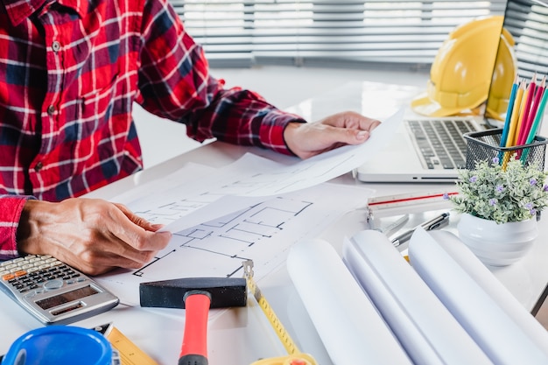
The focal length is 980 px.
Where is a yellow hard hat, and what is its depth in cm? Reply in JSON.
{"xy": [468, 69], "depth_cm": 189.3}
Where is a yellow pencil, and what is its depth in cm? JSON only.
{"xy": [515, 122], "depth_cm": 136.1}
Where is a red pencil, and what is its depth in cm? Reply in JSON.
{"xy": [526, 111], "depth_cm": 135.3}
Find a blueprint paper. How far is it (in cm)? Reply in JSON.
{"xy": [243, 181], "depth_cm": 142.6}
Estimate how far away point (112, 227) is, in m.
1.202
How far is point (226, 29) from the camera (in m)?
2.564
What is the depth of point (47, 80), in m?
1.502
